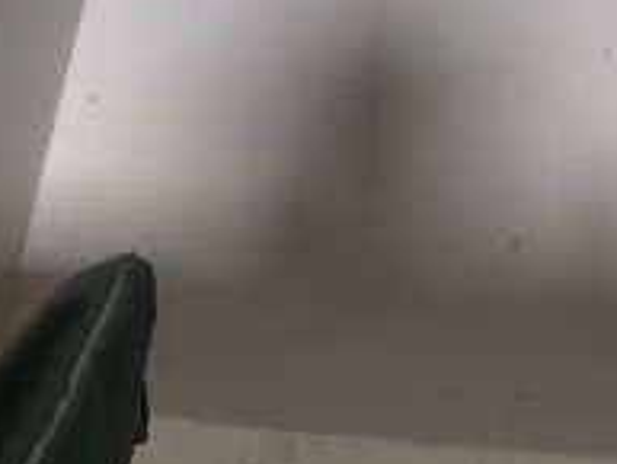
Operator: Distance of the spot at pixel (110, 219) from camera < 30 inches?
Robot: Yep
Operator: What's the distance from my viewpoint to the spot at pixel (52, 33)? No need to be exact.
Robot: 13 inches
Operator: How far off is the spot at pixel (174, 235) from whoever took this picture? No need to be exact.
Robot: 12 inches
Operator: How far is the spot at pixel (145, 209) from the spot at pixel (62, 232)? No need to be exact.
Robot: 1 inch
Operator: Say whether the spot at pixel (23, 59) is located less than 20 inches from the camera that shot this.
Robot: Yep
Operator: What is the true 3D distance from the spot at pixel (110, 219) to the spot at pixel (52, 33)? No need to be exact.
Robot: 2 inches
